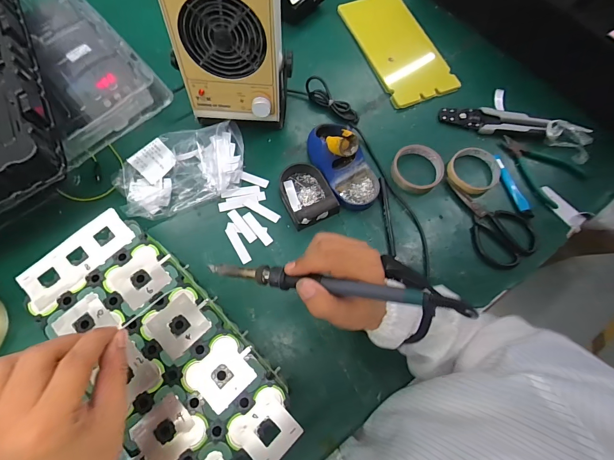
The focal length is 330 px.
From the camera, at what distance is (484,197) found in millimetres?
573

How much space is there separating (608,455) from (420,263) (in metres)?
0.31

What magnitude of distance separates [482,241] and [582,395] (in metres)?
0.30

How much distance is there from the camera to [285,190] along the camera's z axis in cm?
54.9

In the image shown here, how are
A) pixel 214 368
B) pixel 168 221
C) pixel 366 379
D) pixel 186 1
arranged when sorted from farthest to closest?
1. pixel 168 221
2. pixel 366 379
3. pixel 186 1
4. pixel 214 368

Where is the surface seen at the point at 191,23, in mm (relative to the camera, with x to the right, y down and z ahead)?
(-148, -264, 426)

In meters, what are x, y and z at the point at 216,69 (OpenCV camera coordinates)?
(-0.131, -0.232, 0.479)

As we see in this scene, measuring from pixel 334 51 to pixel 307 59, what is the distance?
0.06m

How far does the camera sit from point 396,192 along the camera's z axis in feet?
1.83

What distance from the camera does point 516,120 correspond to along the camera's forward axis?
59.3 centimetres

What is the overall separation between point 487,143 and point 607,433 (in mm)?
480

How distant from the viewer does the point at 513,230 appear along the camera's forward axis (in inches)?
21.47

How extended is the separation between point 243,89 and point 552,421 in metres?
0.52

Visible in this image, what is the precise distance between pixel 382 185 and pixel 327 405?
13.47 inches

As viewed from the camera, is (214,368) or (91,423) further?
(214,368)

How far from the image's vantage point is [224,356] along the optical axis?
34.0 cm

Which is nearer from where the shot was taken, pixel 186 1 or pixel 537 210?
pixel 186 1

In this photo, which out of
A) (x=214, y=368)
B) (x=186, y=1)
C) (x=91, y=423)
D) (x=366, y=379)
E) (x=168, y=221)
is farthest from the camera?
(x=168, y=221)

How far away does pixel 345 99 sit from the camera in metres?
0.63

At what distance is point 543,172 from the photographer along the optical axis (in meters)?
0.57

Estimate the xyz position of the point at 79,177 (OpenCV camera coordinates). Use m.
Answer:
(-0.381, -0.089, 0.557)

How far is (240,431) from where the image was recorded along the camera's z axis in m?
0.32

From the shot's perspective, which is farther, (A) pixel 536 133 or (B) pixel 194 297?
(A) pixel 536 133
